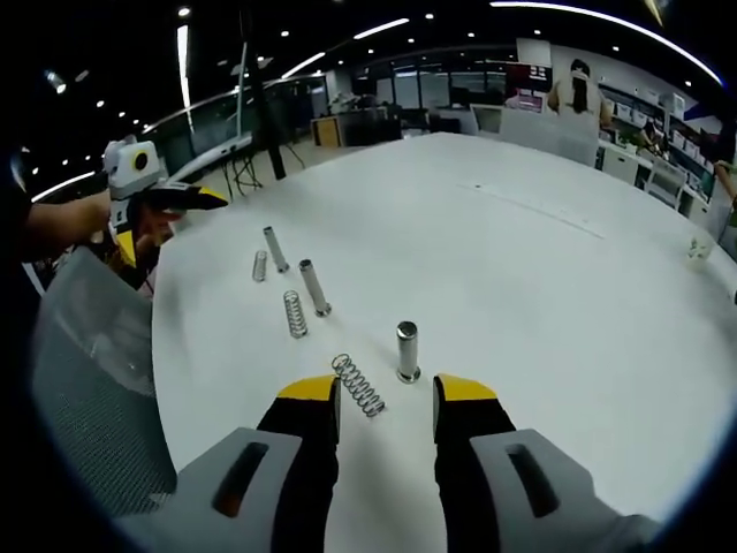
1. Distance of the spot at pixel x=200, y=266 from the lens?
32.6 cm or so.
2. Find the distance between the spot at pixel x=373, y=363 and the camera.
The spot at pixel x=373, y=363 sits about 17.8 cm away.
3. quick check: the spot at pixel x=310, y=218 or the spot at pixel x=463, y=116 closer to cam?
The closer one is the spot at pixel x=310, y=218.
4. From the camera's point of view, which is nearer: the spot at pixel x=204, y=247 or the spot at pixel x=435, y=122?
the spot at pixel x=204, y=247
